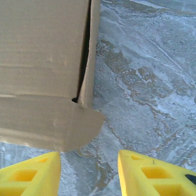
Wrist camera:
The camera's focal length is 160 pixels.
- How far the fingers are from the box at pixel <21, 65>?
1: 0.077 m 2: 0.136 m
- 2
